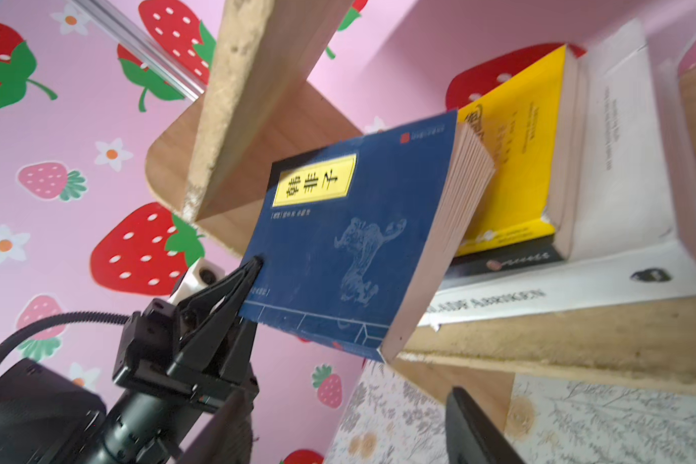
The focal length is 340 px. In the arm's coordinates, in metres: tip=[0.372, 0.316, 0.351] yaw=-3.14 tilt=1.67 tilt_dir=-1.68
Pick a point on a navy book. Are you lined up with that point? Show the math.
Navy book: pixel (357, 234)
Spot straight below the gripper: below the picture
Gap right in the picture ≈ 0.008 m
Gap up in the picture ≈ 0.114 m
Picture right, in the arm's axes = (cos(yaw), sin(yaw)) = (cos(-3.14), sin(-3.14)) = (-1.000, -0.002)
Picture up, in the arm's axes = (-sin(yaw), cos(yaw)) = (0.002, -1.000)
Move = gap right × picture right + gap up × picture up = 0.008 × (-1.000, -0.002) + 0.114 × (0.002, -1.000) = (-0.008, -0.114) m
Target = tip + move = (0.372, 0.316) + (-0.008, -0.114) = (0.364, 0.202) m
Length of the move = √((-0.008)² + (-0.114)²) = 0.114 m
Lined up (within 0.02 m)? 0.114 ≥ 0.02, so no
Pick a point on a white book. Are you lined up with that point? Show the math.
White book: pixel (604, 276)
Spot straight below the gripper: below the picture
Gap right in the picture ≈ 0.084 m
Gap up in the picture ≈ 0.072 m
Picture right, in the arm's axes = (cos(yaw), sin(yaw)) = (cos(-3.14), sin(-3.14)) = (-1.000, -0.002)
Picture up, in the arm's axes = (-sin(yaw), cos(yaw)) = (0.002, -1.000)
Move = gap right × picture right + gap up × picture up = 0.084 × (-1.000, -0.002) + 0.072 × (0.002, -1.000) = (-0.084, -0.072) m
Target = tip + move = (0.372, 0.316) + (-0.084, -0.072) = (0.288, 0.244) m
Length of the move = √((-0.084)² + (-0.072)²) = 0.111 m
Lined up (within 0.02 m)? 0.111 ≥ 0.02, so no
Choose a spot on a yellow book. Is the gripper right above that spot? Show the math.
Yellow book: pixel (514, 156)
Spot straight below the gripper: below the picture
Gap right in the picture ≈ 0.103 m
Gap up in the picture ≈ 0.134 m
Picture right, in the arm's axes = (cos(yaw), sin(yaw)) = (cos(-3.14), sin(-3.14)) = (-1.000, -0.002)
Picture up, in the arm's axes = (-sin(yaw), cos(yaw)) = (0.002, -1.000)
Move = gap right × picture right + gap up × picture up = 0.103 × (-1.000, -0.002) + 0.134 × (0.002, -1.000) = (-0.103, -0.134) m
Target = tip + move = (0.372, 0.316) + (-0.103, -0.134) = (0.269, 0.182) m
Length of the move = √((-0.103)² + (-0.134)²) = 0.169 m
Lined up (within 0.02 m)? 0.169 ≥ 0.02, so no
